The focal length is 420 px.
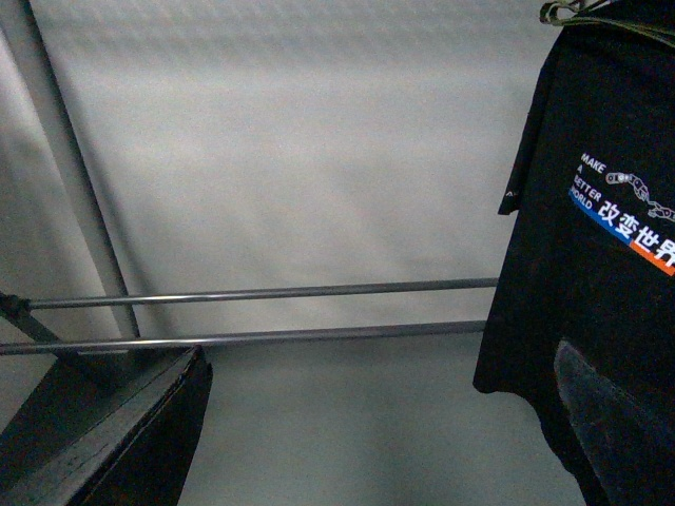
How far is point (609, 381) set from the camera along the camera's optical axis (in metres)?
0.081

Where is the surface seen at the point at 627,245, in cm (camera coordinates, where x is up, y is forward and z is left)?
(1.7, 55.8, -38.8)

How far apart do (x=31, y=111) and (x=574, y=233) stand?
111.5 cm

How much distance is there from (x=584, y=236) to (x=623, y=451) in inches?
25.14

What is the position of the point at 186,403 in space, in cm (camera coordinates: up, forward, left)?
(-3.0, 8.6, 3.1)

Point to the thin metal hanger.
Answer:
(570, 10)

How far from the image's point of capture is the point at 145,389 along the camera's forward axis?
8.3 cm

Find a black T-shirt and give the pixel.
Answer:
[590,263]

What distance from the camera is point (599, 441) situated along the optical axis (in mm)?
84

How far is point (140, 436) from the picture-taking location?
71 millimetres

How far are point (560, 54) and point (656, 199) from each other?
258 millimetres

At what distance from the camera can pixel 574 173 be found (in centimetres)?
62.5

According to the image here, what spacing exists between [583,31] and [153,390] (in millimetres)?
706

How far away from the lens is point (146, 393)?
81 mm

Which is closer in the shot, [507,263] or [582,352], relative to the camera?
[582,352]

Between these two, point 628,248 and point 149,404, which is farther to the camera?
point 628,248

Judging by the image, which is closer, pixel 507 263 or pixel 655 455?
pixel 655 455

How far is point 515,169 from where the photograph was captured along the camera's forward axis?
0.713 metres

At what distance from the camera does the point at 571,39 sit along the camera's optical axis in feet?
1.952
